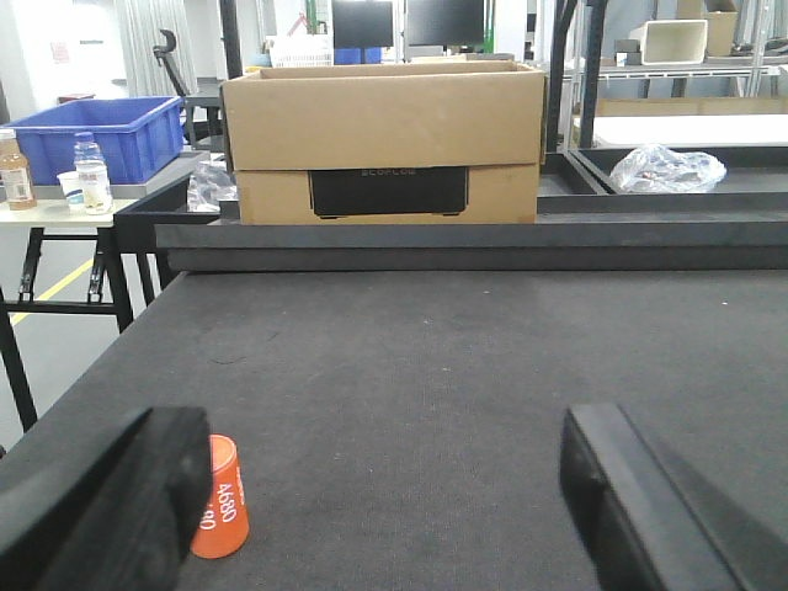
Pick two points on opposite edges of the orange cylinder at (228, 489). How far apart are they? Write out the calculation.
True size ≈ 8.2 cm
Edges: (217, 558), (236, 445)
Apparent size = sqrt((236 - 217)^2 + (558 - 445)^2) = 115 px
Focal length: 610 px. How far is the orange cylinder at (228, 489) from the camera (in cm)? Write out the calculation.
Distance from the camera = focal length * true size / apparent size = 610 * 8.2 / 115 = 43.5 cm
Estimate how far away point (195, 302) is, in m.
0.855
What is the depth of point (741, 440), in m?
0.550
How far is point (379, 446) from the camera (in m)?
0.554
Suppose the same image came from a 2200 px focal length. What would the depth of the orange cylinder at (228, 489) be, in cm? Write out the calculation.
Distance from the camera = focal length * true size / apparent size = 2200 * 8.2 / 115 = 156.9 cm
